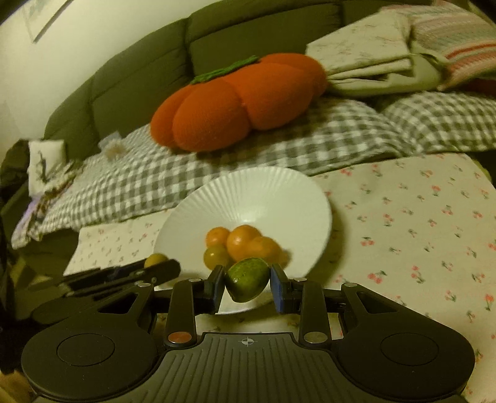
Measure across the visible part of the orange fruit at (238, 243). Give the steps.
Physical size ≈ 3.9 cm
Edges: (230, 256), (250, 226)
Size in pixels = √((250 − 230)² + (256 − 226)²) = 36 px
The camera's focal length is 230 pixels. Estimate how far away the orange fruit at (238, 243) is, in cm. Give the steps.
Distance = focal length × physical size ÷ size in pixels = 230 × 3.9 ÷ 36 = 24.9 cm
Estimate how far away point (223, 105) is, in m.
0.315
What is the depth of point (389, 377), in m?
0.037
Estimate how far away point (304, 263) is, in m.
0.198
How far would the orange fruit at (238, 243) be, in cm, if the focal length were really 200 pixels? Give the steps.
Distance = focal length × physical size ÷ size in pixels = 200 × 3.9 ÷ 36 = 21.7 cm
